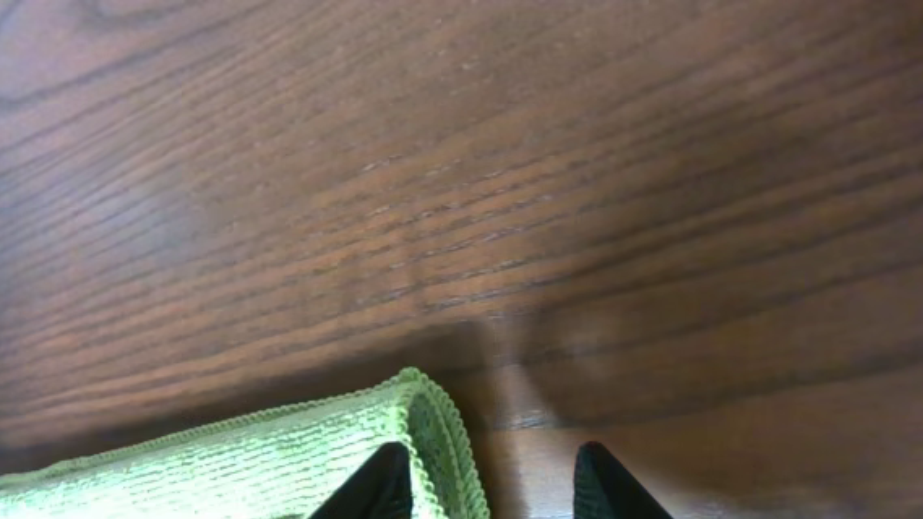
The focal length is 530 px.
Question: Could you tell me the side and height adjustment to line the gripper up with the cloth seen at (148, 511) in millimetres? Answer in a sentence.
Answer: The offset is 86 mm to the left and 35 mm down.

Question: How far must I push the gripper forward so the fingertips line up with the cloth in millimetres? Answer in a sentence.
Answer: The cloth is 25 mm ahead.

